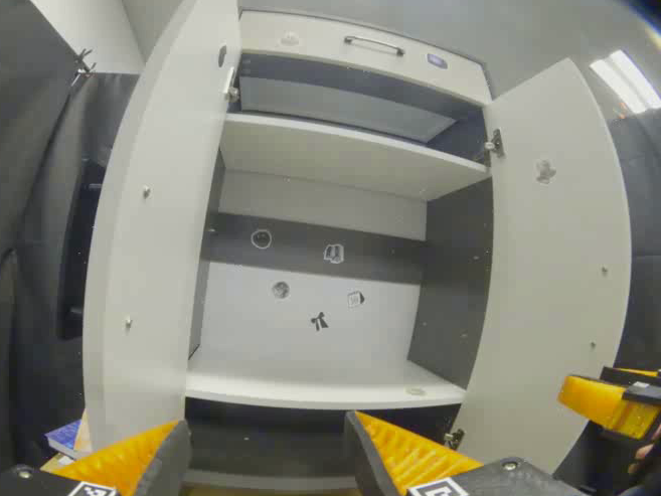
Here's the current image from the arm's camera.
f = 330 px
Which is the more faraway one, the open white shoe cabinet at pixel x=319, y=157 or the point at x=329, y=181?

The point at x=329, y=181.

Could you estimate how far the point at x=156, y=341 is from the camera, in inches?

9.6 in.

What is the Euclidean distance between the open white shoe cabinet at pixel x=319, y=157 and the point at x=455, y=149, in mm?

346 mm.

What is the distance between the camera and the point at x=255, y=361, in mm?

555 mm.

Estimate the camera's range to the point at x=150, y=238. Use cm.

21.1 cm.

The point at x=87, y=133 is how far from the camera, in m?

0.838 m.

